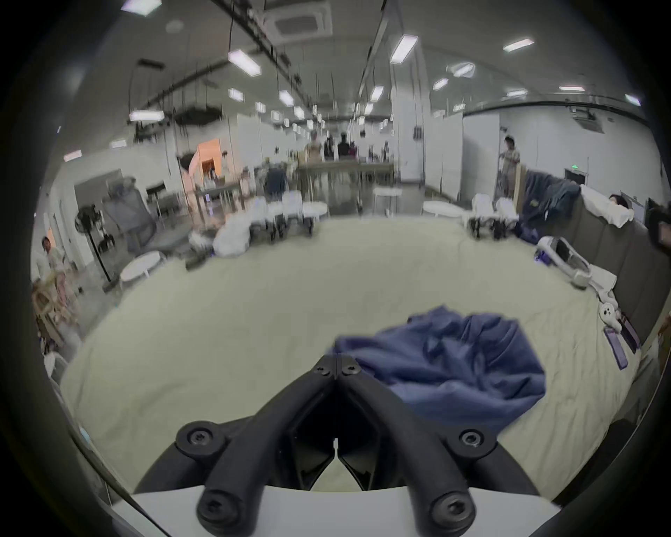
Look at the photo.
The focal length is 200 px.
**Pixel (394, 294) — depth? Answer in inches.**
Approximately 15.5 in.

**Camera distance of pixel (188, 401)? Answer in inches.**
Roughly 7.8 in from the viewpoint.

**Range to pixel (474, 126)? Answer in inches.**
It's 91.6 in away.

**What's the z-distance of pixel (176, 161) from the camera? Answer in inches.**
Approximately 179.9 in.

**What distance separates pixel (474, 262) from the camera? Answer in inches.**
The depth is 18.9 in.

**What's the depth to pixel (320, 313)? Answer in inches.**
About 14.2 in from the camera.

